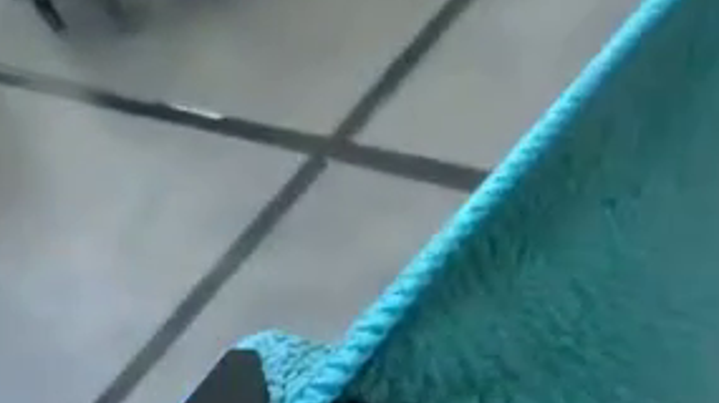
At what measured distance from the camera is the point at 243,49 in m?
2.605

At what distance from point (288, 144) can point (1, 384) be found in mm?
953

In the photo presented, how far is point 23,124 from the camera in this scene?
2.818 meters

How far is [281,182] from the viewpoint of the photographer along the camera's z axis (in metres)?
2.042

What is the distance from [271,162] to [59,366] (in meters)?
0.741

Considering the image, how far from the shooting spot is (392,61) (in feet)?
7.336

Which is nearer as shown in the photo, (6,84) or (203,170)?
(203,170)

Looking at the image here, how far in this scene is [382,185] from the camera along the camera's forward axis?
190.3 centimetres

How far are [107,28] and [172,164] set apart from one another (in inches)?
44.58

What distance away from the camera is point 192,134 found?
234.8 cm

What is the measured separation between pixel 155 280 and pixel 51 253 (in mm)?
438

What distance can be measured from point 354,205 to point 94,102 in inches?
51.21

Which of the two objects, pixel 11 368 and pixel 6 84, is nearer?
pixel 11 368

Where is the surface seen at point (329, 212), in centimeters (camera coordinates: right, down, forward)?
(-7.6, 2.7, 190.4)

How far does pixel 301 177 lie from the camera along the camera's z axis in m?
2.031

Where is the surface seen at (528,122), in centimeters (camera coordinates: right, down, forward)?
(35.3, -16.9, 188.2)

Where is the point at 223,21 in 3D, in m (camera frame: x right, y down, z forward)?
(-0.470, -0.615, 2.791)

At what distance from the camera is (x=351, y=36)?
2403 millimetres

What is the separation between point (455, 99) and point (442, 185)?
0.292m

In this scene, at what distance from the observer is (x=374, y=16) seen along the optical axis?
243.2 centimetres
